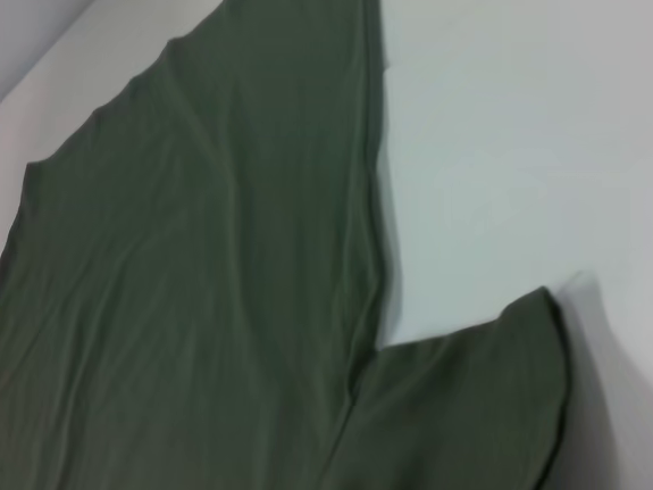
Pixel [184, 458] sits 14 in from the camera.
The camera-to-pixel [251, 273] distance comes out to 16 in.
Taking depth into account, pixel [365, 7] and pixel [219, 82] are 6 in apart.
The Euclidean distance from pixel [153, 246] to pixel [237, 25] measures 9 in.
